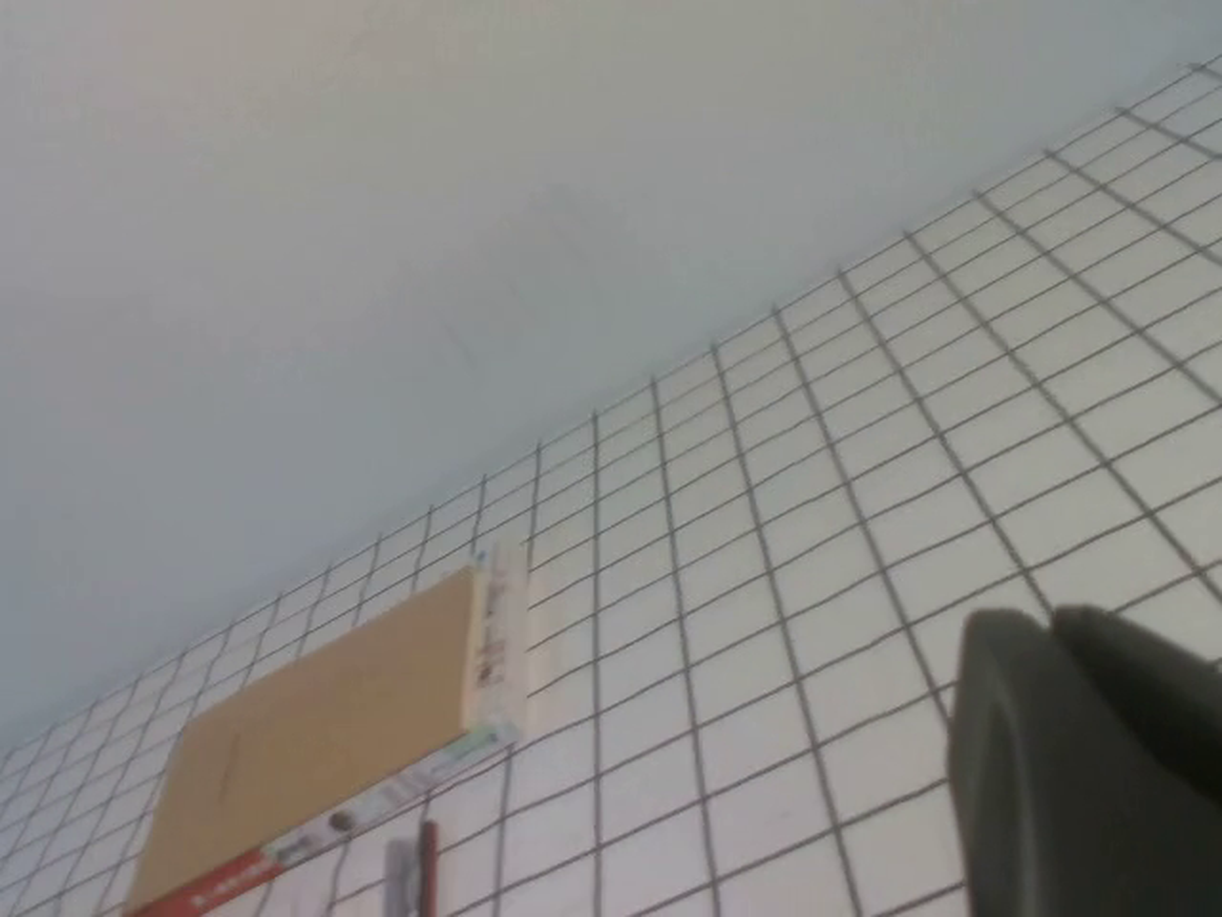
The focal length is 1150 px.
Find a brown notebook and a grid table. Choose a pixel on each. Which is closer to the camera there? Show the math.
Brown notebook: pixel (316, 747), depth ≈ 59.4 cm
Grid table: pixel (860, 575), depth ≈ 48.4 cm
Compare the depths: 48.4 < 59.4
Answer: grid table
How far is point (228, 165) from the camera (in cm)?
70.3
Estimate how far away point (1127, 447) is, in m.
0.452
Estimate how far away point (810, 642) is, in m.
0.469
